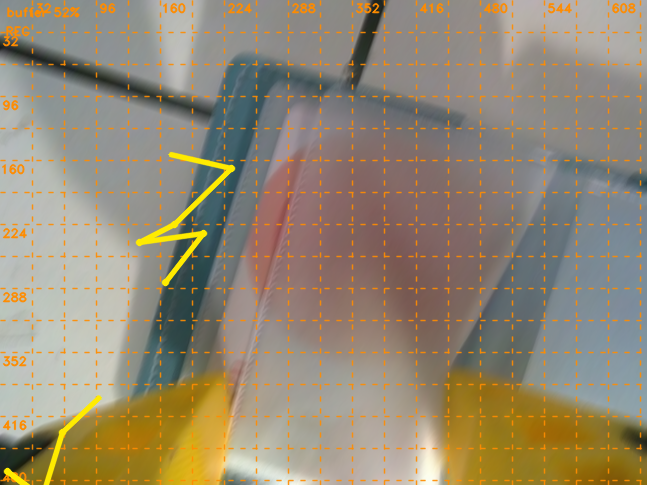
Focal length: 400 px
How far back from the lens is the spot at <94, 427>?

about 6.7 centimeters

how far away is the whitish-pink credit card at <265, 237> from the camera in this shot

about 8.5 centimeters

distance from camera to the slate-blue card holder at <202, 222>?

about 9.9 centimeters

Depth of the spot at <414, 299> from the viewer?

about 8.2 centimeters

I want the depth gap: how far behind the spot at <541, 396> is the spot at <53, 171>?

about 3.0 centimeters

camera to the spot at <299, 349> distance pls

about 8.6 centimeters

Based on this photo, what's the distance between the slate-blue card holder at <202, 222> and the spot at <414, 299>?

about 5.4 centimeters

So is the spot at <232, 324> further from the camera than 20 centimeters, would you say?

no

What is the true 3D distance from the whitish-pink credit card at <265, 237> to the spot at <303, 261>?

about 1.0 centimeters

